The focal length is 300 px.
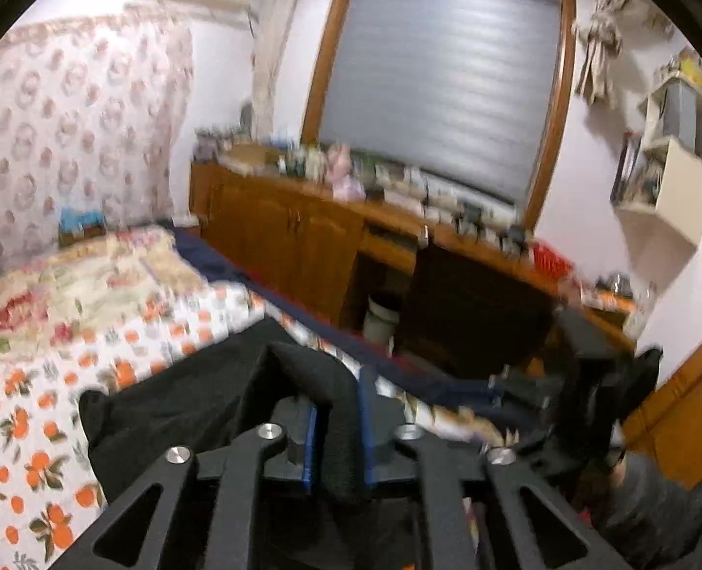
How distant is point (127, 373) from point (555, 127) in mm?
1710

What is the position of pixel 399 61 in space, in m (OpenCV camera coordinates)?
(0.283, -1.273, 1.338)

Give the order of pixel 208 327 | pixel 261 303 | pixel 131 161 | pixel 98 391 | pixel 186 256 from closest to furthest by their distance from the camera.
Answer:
pixel 98 391 → pixel 208 327 → pixel 261 303 → pixel 186 256 → pixel 131 161

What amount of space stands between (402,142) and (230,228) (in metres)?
1.083

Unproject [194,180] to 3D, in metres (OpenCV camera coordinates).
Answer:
(-1.042, -0.722, 1.738)

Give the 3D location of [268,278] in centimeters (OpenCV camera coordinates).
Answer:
(-43.6, -3.5, 154.6)

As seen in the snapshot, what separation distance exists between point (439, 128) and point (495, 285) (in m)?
1.069

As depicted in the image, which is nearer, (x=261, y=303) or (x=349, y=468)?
(x=349, y=468)

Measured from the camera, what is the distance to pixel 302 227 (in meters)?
1.368

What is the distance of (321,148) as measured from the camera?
1.729 meters

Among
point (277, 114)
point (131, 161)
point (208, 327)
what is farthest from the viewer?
point (277, 114)

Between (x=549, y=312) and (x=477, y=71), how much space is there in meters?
1.307

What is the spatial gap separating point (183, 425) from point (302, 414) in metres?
0.208

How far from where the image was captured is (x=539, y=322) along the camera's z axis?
64.3cm

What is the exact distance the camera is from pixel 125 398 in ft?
0.732

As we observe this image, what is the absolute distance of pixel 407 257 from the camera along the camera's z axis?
1157 mm

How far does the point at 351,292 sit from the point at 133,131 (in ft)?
5.324

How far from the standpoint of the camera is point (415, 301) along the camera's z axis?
825 millimetres

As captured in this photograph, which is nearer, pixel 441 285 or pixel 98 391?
pixel 98 391

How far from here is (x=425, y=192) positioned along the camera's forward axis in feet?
4.585

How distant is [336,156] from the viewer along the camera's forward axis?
1.470 meters

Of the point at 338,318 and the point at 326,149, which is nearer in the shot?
the point at 338,318

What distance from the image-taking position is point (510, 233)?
1.199m
